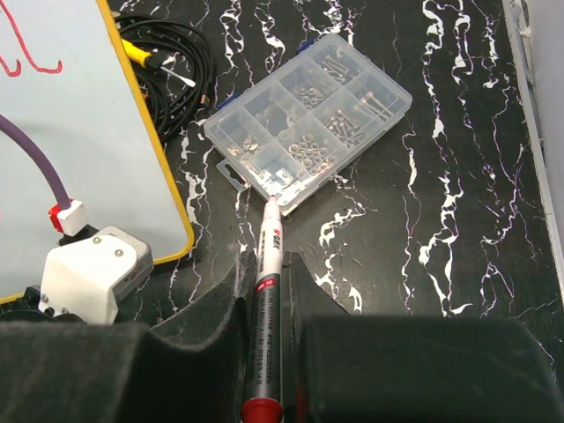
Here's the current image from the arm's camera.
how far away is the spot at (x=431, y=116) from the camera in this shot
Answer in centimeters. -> About 46.8 cm.
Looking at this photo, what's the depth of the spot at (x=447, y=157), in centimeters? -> Approximately 44.8 cm.
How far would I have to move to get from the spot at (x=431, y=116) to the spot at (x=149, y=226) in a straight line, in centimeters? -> Around 35.2 cm.
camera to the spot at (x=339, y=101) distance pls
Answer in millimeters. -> Looks like 428 mm.
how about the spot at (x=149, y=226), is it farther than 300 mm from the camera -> yes
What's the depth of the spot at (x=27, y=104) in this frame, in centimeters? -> 28.3 cm from the camera.
